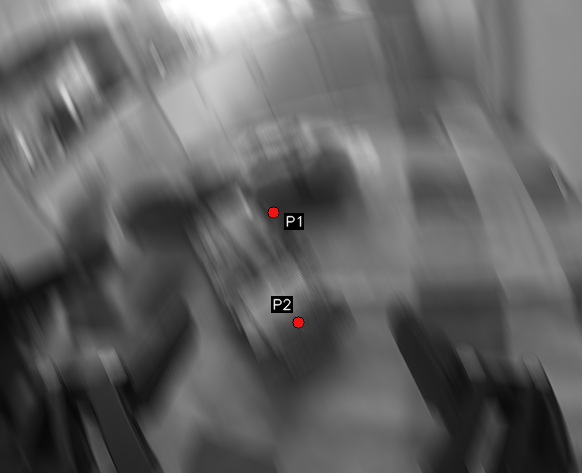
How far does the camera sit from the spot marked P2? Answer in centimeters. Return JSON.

{"value_cm": 13.8}

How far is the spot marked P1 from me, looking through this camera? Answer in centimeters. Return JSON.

{"value_cm": 24.1}

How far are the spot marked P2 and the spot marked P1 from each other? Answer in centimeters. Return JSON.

{"value_cm": 12.6}

